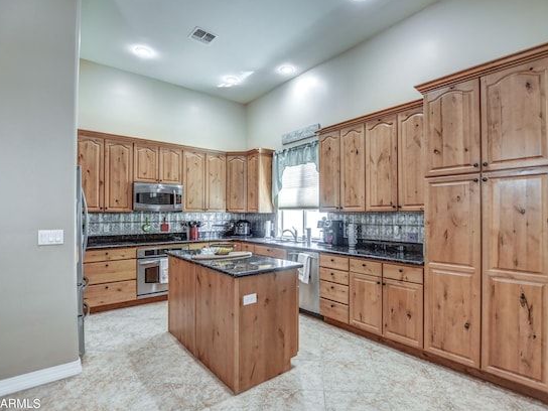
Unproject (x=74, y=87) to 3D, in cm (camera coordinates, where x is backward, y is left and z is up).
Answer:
(-270, 173, 103)

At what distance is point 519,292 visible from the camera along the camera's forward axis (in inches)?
81.7

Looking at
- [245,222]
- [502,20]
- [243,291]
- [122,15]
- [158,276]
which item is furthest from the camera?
[245,222]

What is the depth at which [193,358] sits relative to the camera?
281 centimetres

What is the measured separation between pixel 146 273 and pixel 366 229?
10.6 feet

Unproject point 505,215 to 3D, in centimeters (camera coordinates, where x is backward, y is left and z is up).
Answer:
(-216, -177, -7)

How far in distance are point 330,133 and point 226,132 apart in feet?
9.12

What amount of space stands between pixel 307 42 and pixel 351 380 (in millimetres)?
3984

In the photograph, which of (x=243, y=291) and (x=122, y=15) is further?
(x=122, y=15)

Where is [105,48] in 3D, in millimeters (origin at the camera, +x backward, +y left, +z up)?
(-4340, 2355, 2199)

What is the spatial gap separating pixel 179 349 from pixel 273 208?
2.98 metres

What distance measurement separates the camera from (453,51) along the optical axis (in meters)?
3.05

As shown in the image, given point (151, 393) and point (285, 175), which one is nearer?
point (151, 393)

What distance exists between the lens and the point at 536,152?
2016 mm

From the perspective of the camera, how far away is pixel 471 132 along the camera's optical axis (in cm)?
236

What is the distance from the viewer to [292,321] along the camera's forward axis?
255 cm

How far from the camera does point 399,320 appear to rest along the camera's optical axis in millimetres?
2797

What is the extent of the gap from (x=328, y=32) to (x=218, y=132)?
2.98 metres

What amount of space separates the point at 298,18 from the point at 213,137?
299 cm

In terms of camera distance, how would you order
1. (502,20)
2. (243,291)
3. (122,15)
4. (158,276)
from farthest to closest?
(158,276), (122,15), (502,20), (243,291)

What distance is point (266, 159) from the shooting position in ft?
17.9

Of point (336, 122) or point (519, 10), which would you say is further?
point (336, 122)

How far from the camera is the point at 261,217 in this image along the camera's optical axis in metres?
5.75
